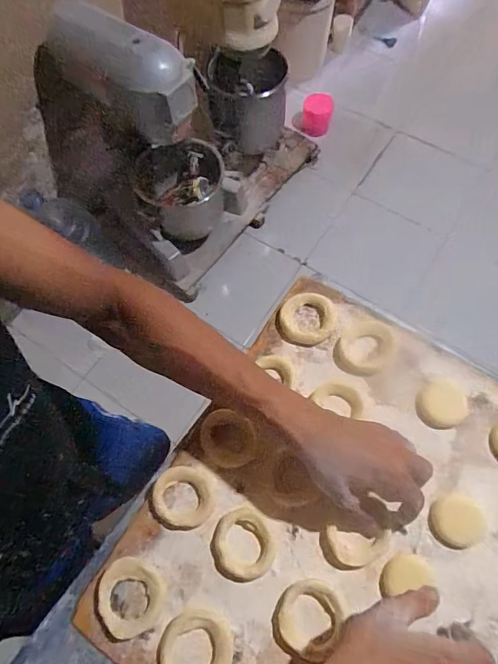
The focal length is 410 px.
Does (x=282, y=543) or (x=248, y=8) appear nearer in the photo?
(x=282, y=543)

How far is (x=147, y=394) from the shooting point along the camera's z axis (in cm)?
149.1

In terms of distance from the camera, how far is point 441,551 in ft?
1.254

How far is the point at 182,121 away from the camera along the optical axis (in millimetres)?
1020

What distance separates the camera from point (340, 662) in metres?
0.289

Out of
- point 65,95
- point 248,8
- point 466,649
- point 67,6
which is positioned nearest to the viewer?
point 466,649

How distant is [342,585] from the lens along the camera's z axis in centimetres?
38.0

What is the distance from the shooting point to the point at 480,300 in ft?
5.283

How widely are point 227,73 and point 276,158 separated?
1.467 ft

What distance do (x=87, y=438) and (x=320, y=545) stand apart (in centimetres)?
33.8

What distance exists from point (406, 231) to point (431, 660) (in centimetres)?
164.1

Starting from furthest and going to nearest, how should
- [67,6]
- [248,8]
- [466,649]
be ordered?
[248,8], [67,6], [466,649]

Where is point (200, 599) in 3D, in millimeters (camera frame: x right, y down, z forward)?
(-45, 247, 375)

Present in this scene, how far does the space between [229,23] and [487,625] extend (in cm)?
130.5

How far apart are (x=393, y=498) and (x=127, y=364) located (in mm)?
1209

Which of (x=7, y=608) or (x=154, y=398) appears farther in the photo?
(x=154, y=398)

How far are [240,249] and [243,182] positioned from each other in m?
0.253

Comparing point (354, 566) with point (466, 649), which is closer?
point (466, 649)

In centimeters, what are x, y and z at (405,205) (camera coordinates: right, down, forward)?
(70.7, -57.3, 183.1)

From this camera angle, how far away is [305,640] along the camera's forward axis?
0.354 meters

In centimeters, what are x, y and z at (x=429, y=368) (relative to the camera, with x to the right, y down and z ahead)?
(19.9, 4.0, 44.7)

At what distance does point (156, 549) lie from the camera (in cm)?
38.8

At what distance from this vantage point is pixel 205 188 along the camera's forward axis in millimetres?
1335
